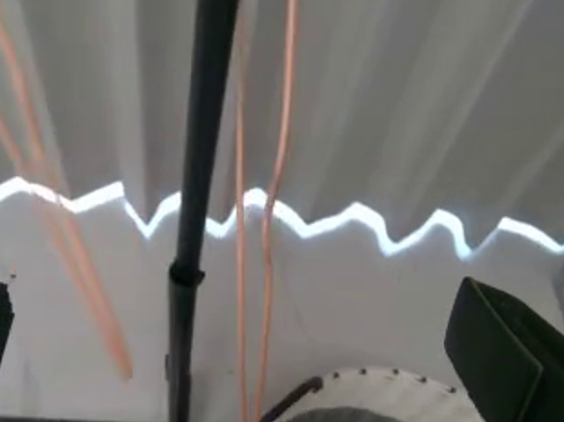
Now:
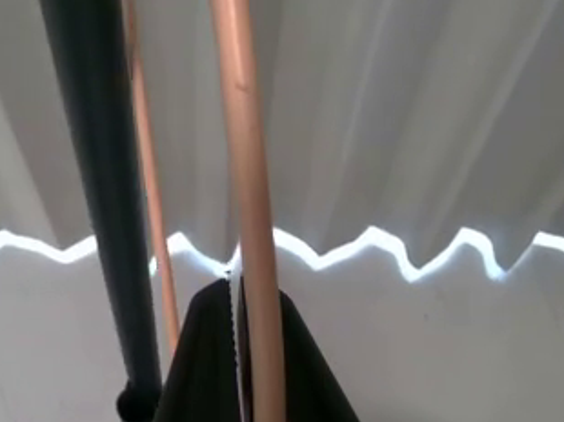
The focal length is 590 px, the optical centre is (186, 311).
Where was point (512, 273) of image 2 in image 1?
[478, 253]
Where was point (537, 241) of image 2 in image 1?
[502, 225]
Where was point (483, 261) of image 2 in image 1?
[453, 240]
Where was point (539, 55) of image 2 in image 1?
[510, 52]
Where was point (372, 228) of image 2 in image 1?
[356, 204]
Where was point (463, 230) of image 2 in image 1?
[437, 211]
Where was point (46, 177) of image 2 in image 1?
[69, 128]
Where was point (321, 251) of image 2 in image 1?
[308, 220]
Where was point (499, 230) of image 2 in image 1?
[469, 213]
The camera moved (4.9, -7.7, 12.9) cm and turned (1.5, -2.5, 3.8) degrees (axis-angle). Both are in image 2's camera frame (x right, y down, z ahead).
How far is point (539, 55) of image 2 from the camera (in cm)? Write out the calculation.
In image 1: (510, 52)
Lens distortion: too large to triangulate
Depth ~ 85.2 cm
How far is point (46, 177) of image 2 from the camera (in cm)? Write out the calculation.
In image 1: (69, 128)
Lens distortion: small
With the camera's turn undone = (69, 128) rotated by (-1.5, 2.5, -3.8) degrees = (85, 153)
Parallax in x = 85 - 46 = 39 px
Pixels from centre = 85 - 186 = -101 px
Depth = (focal length * move right - pixels from centre * move ahead) / parallax = (590 * 4.9 - (-101) * 12.9) / 39 = (2891 - (-1302.9)) / 39 = 4193.9 / 39 = 107.5 cm
